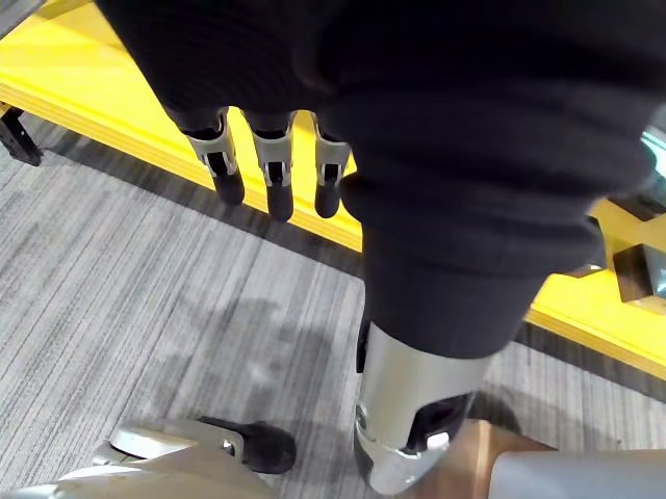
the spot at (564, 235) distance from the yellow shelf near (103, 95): 59.7 cm
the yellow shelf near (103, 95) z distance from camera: 45.5 cm
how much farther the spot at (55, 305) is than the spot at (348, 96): 46.6 cm
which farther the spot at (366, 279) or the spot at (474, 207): the spot at (366, 279)
